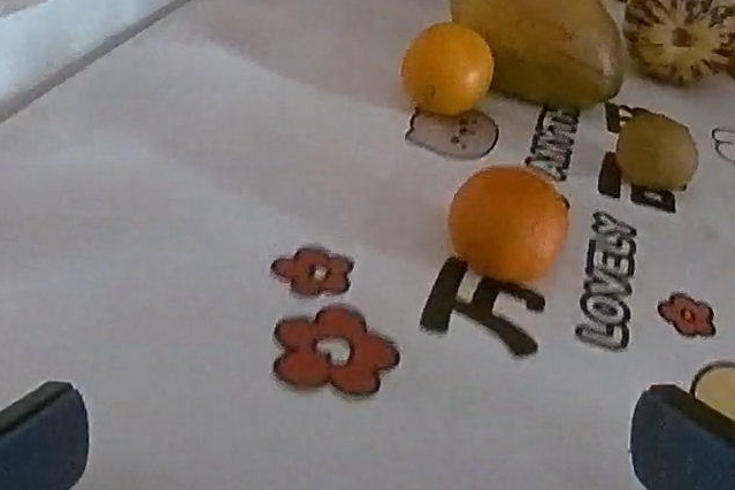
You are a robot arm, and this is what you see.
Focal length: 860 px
**Which vertical edge of the frame is the closest one to the small orange at pixel (508,220), right or left?**
right

**If you had to point to where the small orange at pixel (508,220) isn't, would you point right or left of centre?**
left

